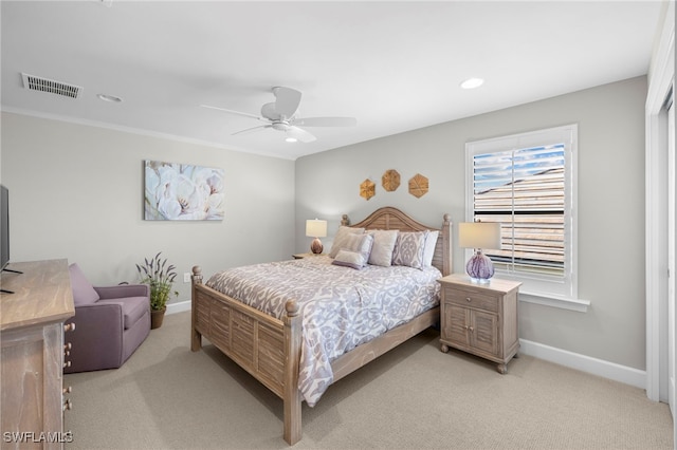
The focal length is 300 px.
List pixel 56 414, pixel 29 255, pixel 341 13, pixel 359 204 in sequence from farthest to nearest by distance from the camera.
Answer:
pixel 359 204, pixel 29 255, pixel 341 13, pixel 56 414

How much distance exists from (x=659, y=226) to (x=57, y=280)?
4.11 m

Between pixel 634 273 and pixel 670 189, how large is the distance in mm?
732

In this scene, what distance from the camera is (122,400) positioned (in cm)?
224

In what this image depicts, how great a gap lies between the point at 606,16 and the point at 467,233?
1797mm

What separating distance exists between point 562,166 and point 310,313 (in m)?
2.66

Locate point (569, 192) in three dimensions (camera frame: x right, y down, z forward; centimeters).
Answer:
(212, -30, 278)

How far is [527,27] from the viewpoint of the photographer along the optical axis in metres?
1.83

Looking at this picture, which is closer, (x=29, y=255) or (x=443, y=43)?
(x=443, y=43)

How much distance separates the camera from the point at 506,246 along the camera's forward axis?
316 centimetres

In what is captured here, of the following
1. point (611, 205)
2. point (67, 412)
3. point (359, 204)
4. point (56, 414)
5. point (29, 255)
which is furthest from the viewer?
point (359, 204)

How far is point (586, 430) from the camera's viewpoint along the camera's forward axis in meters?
1.95

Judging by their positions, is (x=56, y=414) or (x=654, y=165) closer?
(x=56, y=414)

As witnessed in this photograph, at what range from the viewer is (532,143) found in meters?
2.99

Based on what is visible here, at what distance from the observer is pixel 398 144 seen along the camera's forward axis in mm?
4098

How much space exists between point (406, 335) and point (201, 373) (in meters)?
1.88

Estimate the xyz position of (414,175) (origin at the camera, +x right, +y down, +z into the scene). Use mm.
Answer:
(983, -639, 3934)

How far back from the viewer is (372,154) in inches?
174

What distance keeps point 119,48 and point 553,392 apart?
4.03 meters

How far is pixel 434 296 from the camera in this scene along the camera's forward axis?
3.29 m

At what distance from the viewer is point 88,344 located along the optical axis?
263cm

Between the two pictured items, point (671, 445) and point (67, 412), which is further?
point (67, 412)

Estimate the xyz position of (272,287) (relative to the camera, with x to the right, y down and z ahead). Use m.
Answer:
(-0.53, 0.51, 2.43)
